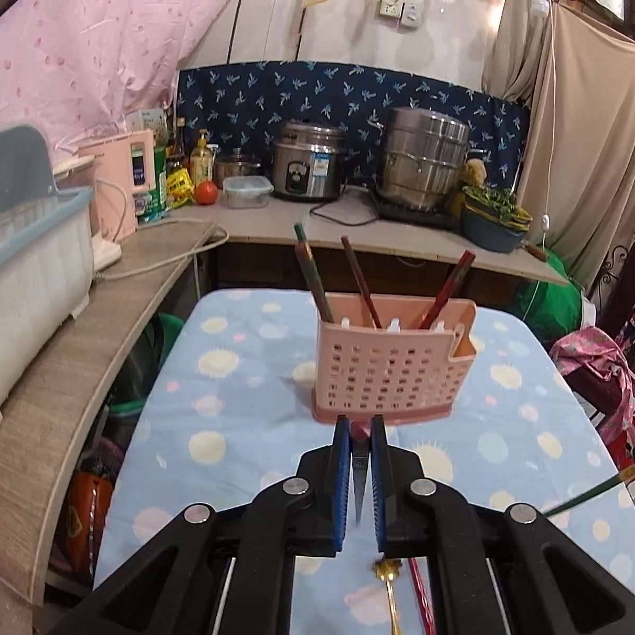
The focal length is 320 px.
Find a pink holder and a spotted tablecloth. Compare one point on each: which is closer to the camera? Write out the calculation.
Pink holder: pixel (391, 367), depth ≈ 33.6 cm
Spotted tablecloth: pixel (233, 398), depth ≈ 38.7 cm
Depths: 33.6 < 38.7
Closer: pink holder
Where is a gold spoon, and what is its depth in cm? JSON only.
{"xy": [394, 613], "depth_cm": 21.4}
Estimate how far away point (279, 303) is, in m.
0.572
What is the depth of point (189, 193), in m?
0.841
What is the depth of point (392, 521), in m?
0.067
